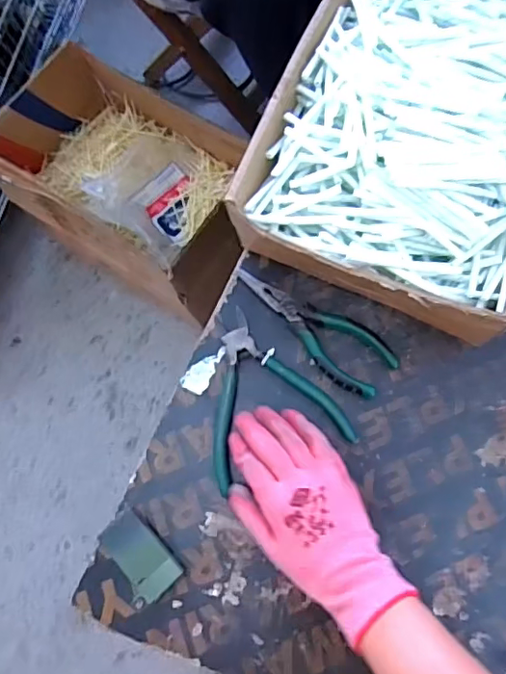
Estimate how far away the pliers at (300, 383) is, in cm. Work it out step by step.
Edges: (227, 332), (227, 495)
Physical size parallel to the image plane ≈ 13.8 cm
Size in pixels = 495 - 332 = 163 px
Focal length ≈ 540 px
Distance from the camera = focal length · physical size / size in pixels = 540 · 13.8 / 163 = 45.7 cm
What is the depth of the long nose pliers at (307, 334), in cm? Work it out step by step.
Edges: (237, 274), (376, 389)
Physical size parallel to the image plane ≈ 15.6 cm
Size in pixels = √((376 - 237)² + (389 - 274)²) = 180 px
Distance from the camera = focal length · physical size / size in pixels = 540 · 15.6 / 180 = 46.8 cm
